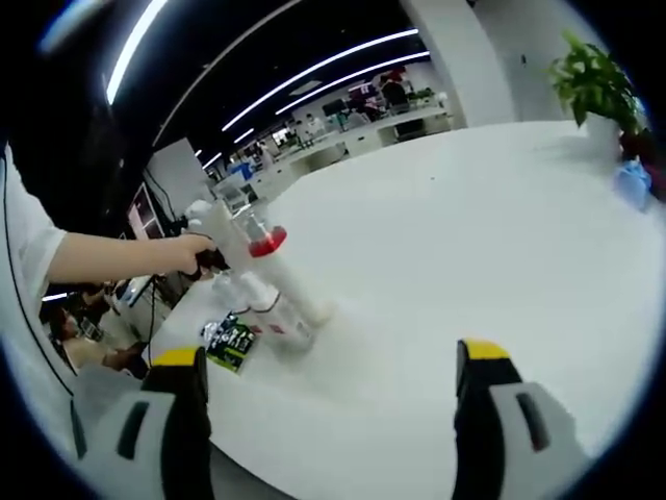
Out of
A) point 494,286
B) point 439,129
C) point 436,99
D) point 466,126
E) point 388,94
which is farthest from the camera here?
point 436,99

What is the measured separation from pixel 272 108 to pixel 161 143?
110.31 inches

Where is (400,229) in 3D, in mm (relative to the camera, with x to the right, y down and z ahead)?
(118, -33, 360)

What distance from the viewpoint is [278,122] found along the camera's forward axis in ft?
15.469

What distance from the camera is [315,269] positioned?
14.82 inches

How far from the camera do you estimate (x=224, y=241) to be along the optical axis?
0.233m

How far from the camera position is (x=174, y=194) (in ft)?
11.078

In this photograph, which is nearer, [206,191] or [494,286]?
[494,286]

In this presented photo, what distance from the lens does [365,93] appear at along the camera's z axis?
3.805 m

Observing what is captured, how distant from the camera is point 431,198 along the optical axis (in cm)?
39.8

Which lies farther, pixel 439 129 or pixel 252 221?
pixel 439 129

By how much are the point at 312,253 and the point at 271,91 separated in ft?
16.595

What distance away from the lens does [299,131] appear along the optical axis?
15.301 feet

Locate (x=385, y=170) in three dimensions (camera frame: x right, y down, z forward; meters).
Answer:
(0.179, -0.258, 0.670)

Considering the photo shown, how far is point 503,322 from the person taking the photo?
15.3 cm

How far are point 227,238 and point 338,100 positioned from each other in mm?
5060

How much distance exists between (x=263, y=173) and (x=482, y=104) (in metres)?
2.929
